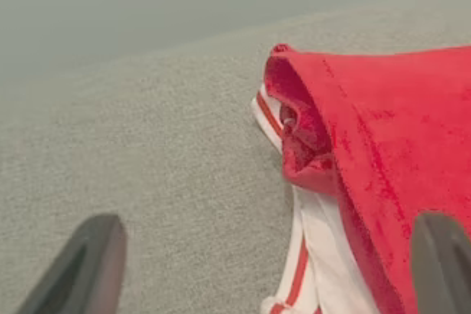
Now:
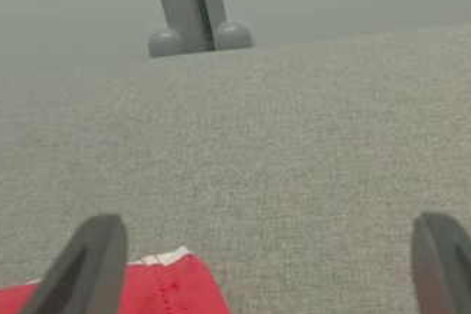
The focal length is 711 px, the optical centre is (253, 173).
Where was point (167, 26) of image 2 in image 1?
out of view
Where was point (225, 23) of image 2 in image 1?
out of view
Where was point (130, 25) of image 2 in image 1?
out of view
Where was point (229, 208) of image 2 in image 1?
out of view
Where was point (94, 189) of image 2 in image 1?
out of view
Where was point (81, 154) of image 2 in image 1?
out of view
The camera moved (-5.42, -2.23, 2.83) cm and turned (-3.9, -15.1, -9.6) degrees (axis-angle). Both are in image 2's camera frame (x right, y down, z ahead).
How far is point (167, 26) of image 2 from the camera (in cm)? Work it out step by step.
Match in image 1: out of view, so can't triangulate
Depth by eye ≈ 76.7 cm
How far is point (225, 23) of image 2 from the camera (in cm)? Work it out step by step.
Match in image 1: out of view, so can't triangulate
Depth by eye ≈ 75.7 cm
